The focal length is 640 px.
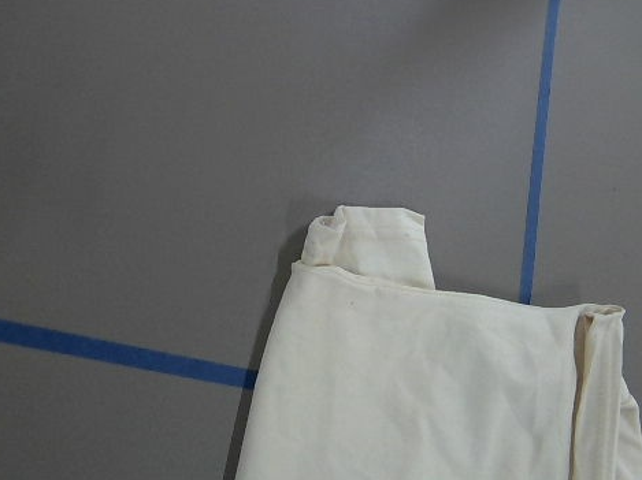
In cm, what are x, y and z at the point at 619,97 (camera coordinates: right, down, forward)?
(23.3, -11.1, 48.2)

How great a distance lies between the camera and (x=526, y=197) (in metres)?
0.428

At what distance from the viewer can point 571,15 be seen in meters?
0.476

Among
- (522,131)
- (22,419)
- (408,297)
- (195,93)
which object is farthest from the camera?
(522,131)

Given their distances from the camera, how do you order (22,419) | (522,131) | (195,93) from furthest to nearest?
1. (522,131)
2. (195,93)
3. (22,419)

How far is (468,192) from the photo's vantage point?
41.0cm

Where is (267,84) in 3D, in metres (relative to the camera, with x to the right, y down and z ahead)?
(-0.031, -0.091, 0.368)

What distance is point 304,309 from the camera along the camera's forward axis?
1.146 ft

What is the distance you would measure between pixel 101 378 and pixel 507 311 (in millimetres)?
240

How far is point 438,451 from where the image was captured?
37.0 centimetres

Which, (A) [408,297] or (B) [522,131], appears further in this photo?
(B) [522,131]

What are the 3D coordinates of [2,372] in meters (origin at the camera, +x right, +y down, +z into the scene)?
(-0.142, 0.059, 0.296)

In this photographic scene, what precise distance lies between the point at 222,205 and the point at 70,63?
0.343 feet

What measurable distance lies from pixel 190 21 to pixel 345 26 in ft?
0.318

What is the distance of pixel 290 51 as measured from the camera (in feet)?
1.238

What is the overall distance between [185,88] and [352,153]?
0.338 ft

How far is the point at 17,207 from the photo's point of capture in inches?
12.13

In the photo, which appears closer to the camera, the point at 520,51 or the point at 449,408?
the point at 449,408

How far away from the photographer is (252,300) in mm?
344

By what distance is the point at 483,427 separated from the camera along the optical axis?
382 millimetres

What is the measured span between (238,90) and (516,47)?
21.5 centimetres

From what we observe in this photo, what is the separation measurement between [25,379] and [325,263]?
15.7 cm

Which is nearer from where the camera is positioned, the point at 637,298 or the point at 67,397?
the point at 67,397
